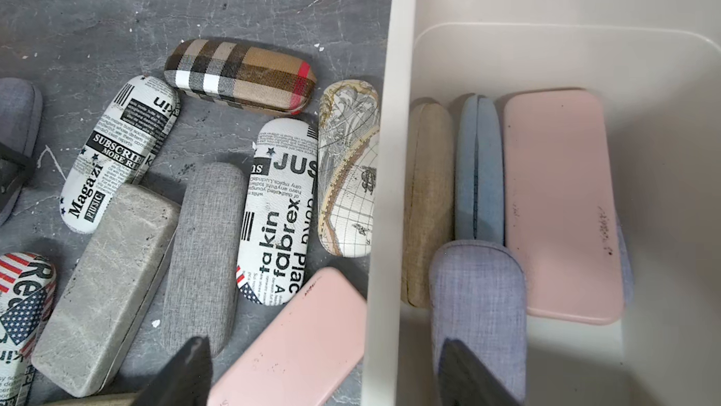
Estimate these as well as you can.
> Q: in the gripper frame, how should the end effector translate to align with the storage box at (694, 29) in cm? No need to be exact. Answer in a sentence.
The horizontal and vertical correction to target the storage box at (694, 29) is 22 cm right and 6 cm up.
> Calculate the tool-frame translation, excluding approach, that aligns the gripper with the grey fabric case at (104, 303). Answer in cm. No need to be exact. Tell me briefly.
It's 19 cm left and 15 cm down.
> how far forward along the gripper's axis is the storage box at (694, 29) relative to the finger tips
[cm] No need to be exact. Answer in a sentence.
Moving straight along its axis, the tool tip reaches the level of the storage box at (694, 29) after 16 cm.
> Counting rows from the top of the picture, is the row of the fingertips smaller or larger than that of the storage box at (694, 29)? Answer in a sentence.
The row number is larger for the fingertips.
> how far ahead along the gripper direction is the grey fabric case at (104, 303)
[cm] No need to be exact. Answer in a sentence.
In the gripper's forward direction, the gap from the tips to the grey fabric case at (104, 303) measures 15 cm.
